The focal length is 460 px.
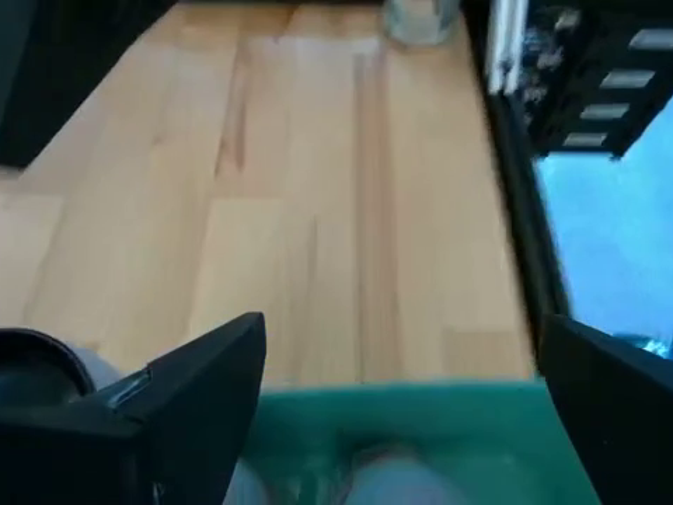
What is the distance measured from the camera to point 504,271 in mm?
252

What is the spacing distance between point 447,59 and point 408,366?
0.227 meters

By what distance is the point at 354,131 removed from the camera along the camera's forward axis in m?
0.298

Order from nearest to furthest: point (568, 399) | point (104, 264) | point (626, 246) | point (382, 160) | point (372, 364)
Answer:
point (568, 399) < point (372, 364) < point (104, 264) < point (382, 160) < point (626, 246)

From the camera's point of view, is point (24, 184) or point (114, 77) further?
point (114, 77)

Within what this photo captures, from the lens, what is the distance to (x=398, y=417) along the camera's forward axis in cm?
17.3

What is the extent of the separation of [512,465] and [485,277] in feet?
0.317

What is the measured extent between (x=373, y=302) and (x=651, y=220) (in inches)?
48.50

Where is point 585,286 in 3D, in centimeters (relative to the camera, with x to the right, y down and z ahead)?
(60.8, 8.4, 108.8)

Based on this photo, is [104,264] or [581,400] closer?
[581,400]

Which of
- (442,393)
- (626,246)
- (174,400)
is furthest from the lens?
(626,246)

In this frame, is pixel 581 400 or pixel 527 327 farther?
pixel 527 327

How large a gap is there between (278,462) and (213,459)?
0.131 meters

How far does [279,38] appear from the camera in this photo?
0.340m

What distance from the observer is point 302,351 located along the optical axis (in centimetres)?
23.3

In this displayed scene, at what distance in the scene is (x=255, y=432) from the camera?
18.1 centimetres

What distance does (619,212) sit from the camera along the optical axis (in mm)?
1179

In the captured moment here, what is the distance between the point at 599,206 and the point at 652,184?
0.185 m

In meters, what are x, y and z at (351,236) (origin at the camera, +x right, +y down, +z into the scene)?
(0.009, -0.009, 0.263)

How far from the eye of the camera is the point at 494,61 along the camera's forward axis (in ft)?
1.035

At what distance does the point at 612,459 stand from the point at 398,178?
22.0 centimetres

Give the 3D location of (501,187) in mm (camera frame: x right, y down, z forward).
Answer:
(102, -40, 278)

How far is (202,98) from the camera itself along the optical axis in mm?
312
